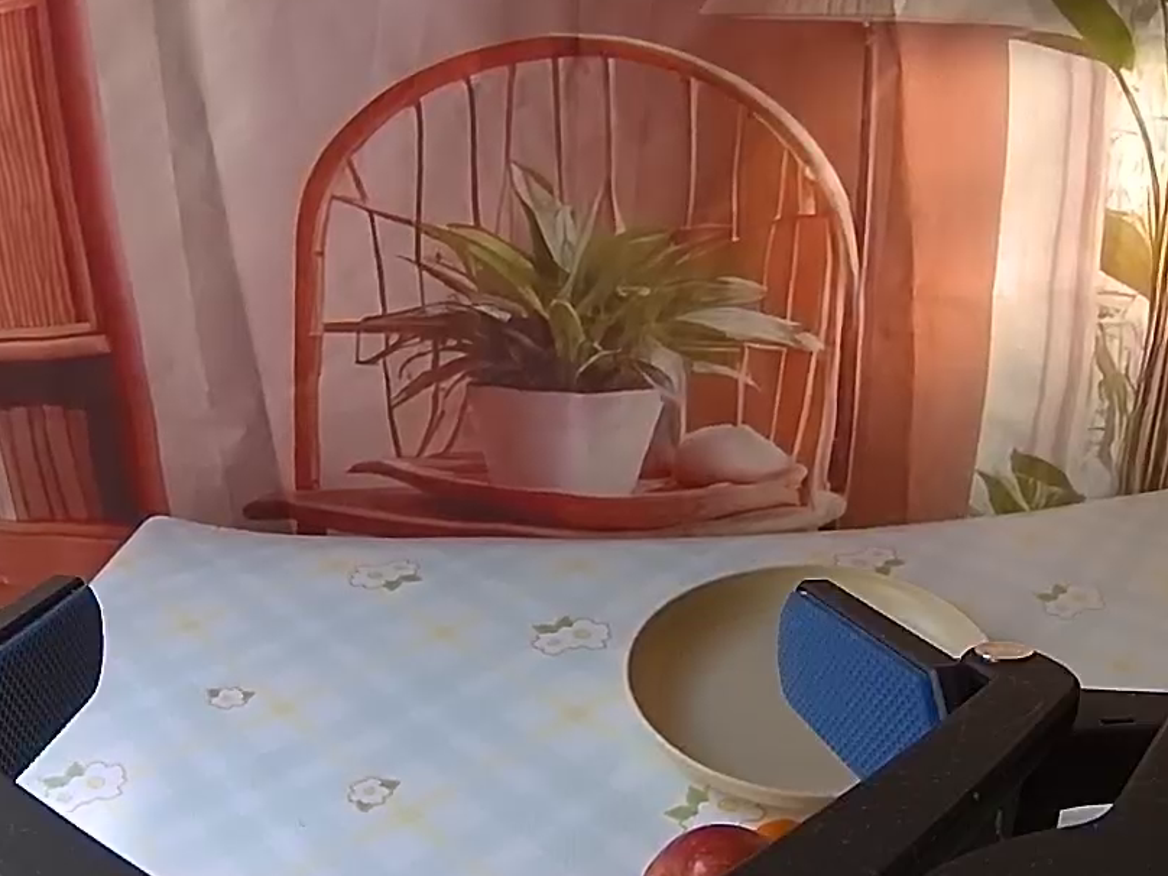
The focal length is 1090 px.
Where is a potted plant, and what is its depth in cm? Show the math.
Position in the image: (573, 330)
Edge pixels: (472, 428), (669, 231)
Size in pixels = sqrt((669 - 472)^2 + (428 - 231)^2) = 279 px
Real size ≈ 20.4 cm
Distance from the camera = focal length * real size / size in pixels = 1090 * 20.4 / 279 = 79.7 cm
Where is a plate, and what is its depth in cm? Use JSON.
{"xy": [701, 664], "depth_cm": 54.4}
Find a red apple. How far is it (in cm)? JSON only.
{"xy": [701, 852], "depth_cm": 34.4}
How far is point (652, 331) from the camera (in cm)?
74.9
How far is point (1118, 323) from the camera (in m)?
0.712
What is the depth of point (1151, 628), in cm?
51.0
